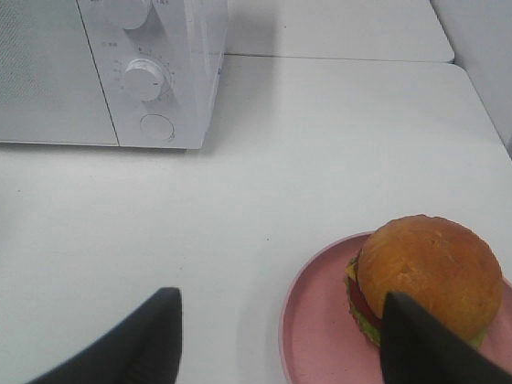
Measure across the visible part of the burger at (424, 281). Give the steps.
Actual span: about 11.1 cm
Edges: (345, 280), (503, 283)
Span in pixels = sqrt((503 - 345)^2 + (283 - 280)^2) = 158 px
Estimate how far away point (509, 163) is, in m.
0.515
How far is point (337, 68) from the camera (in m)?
0.647
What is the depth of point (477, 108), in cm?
58.6
